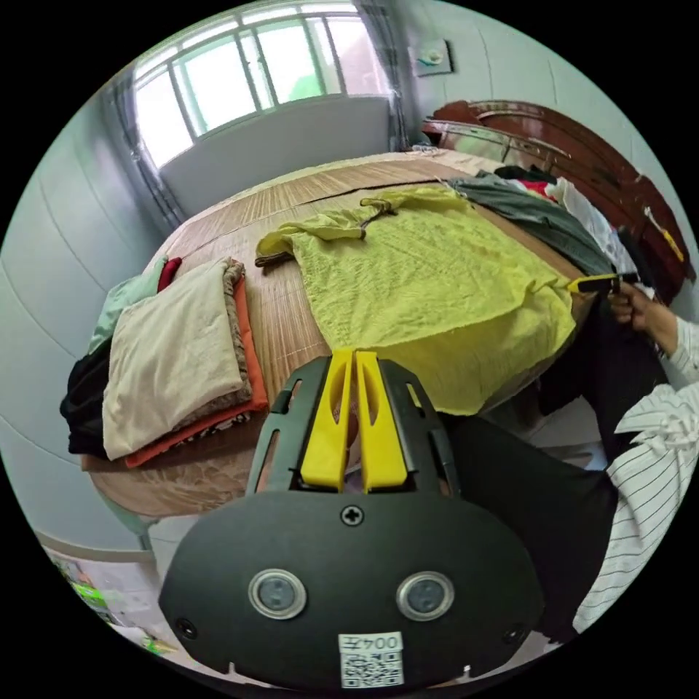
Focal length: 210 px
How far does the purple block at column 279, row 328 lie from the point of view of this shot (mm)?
I don't see the purple block anywhere in the frame.
Quick one: depth of the bed at column 284, row 320 (mm)?
Roughly 348 millimetres
